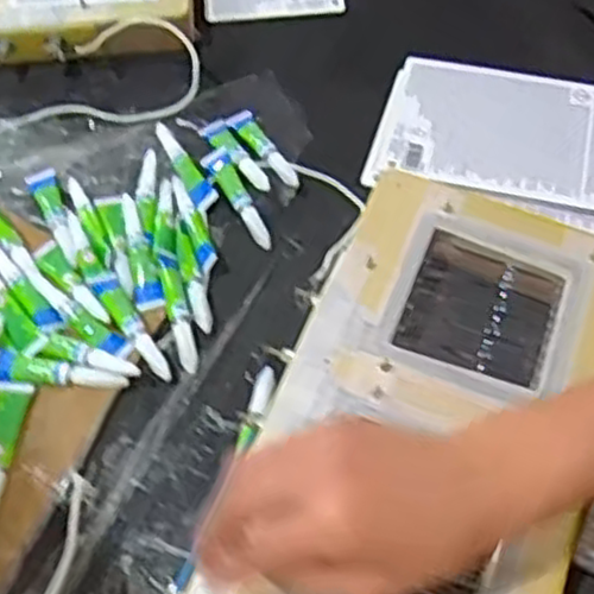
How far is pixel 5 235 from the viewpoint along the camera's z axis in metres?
0.561

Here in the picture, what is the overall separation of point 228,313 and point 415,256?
12.4 cm

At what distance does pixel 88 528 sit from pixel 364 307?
0.197 metres

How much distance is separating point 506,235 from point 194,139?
23.4 centimetres

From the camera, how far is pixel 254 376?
527 mm

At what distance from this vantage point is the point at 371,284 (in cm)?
51.2

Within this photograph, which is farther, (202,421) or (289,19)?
(289,19)

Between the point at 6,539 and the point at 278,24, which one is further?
the point at 278,24

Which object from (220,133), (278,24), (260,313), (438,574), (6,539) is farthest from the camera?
(278,24)

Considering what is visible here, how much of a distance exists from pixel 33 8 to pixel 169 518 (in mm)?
386

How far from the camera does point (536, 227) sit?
21.02 inches

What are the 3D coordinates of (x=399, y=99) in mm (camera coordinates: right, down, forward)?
(77, -149, 623)

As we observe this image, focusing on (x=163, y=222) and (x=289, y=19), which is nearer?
(x=163, y=222)

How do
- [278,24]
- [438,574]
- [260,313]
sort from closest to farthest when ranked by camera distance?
[438,574], [260,313], [278,24]

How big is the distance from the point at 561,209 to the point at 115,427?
32.3cm

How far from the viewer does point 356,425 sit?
0.390m

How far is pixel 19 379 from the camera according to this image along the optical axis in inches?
20.03

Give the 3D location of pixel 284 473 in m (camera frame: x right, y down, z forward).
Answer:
(-0.005, 0.074, 0.366)

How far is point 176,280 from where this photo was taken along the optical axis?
54.1 cm

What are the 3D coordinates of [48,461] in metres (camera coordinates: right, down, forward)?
(-0.141, 0.092, 0.493)

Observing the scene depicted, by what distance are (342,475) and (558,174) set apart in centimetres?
32.1

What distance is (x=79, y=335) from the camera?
1.709 ft

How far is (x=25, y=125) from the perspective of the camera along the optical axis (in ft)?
2.039
